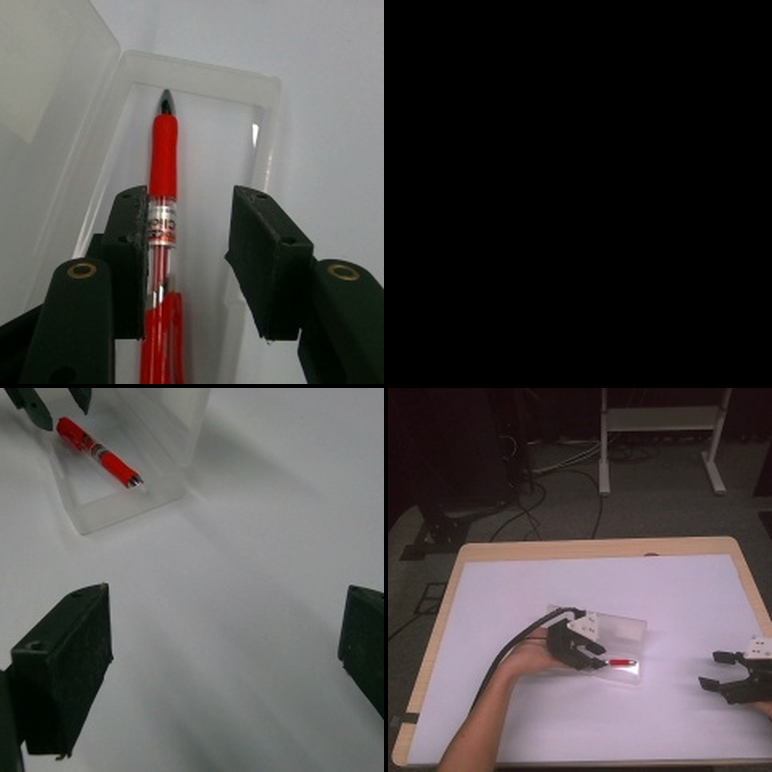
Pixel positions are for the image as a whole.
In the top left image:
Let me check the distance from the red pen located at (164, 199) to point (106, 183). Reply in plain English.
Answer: Approximately 3.1 centimeters.
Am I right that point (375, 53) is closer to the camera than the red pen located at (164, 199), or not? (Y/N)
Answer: N
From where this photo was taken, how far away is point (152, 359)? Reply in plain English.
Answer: It's roughly 11.8 centimeters from the lens.
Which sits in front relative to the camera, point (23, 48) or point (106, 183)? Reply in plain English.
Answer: I'd say point (23, 48).
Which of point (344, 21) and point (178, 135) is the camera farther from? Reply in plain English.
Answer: Point (344, 21) sits farther back.
